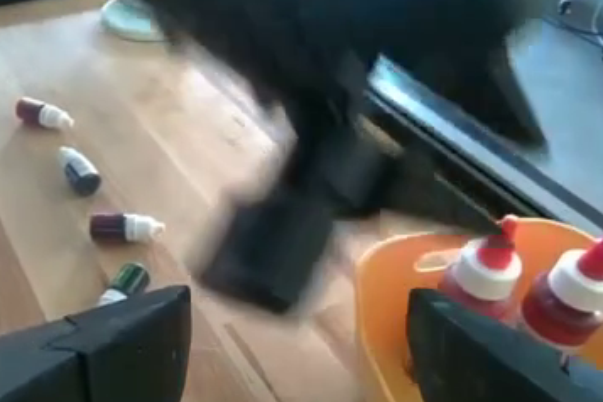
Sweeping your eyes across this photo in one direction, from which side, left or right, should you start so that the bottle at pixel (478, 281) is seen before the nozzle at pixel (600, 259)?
left
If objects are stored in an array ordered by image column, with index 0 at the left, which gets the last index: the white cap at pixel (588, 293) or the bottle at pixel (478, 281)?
the white cap
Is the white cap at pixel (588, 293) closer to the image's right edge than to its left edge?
yes
